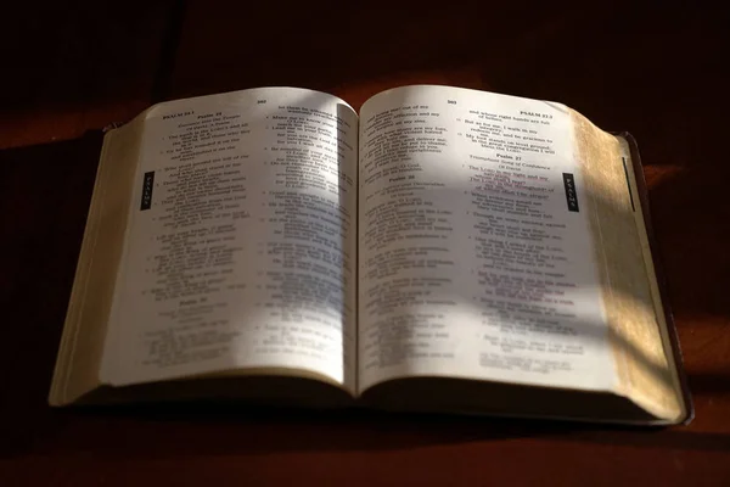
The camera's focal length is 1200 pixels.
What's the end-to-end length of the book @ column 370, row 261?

Best guess, 28.0 cm.

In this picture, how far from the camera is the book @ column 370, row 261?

Looks like 58.7 cm.

